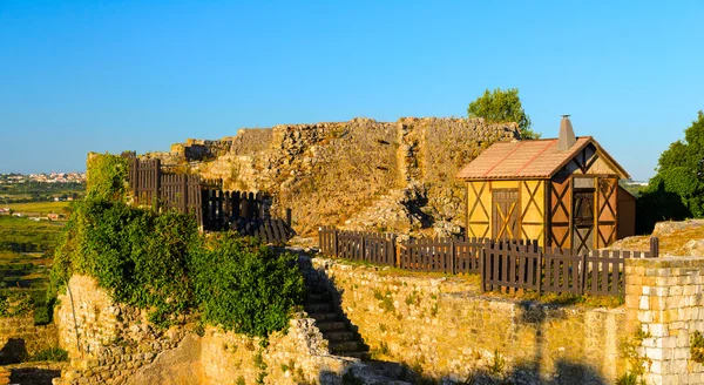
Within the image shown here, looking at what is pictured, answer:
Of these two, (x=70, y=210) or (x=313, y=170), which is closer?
(x=70, y=210)

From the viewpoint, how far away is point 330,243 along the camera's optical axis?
20875 millimetres

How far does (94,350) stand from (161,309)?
1.79 metres

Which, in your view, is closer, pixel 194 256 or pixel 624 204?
pixel 194 256

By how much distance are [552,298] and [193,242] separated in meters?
8.91

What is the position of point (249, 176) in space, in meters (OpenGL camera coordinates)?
(-3.22, 0.50, -27.09)

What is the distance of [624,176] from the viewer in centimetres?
2473

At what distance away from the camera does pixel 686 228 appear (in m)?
22.2

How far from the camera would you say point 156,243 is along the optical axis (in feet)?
65.0

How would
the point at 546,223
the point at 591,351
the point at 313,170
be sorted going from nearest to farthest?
the point at 591,351, the point at 546,223, the point at 313,170

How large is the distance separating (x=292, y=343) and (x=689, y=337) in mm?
7576

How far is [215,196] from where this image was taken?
2245 cm

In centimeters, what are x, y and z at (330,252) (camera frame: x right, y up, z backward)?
(-52, -146, -2081)

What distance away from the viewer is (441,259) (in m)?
17.6

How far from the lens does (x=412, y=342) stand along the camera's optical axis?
1677 centimetres

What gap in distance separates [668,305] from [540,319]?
2.08 m

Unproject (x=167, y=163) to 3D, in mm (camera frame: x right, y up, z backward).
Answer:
(-6175, 961, -28844)

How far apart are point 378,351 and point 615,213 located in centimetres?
1044

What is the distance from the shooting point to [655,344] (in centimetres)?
1259

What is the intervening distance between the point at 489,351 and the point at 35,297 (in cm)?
1374

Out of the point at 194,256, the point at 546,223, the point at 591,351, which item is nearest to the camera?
the point at 591,351

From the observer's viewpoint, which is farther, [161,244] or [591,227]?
[591,227]

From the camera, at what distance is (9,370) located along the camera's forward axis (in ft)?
68.2
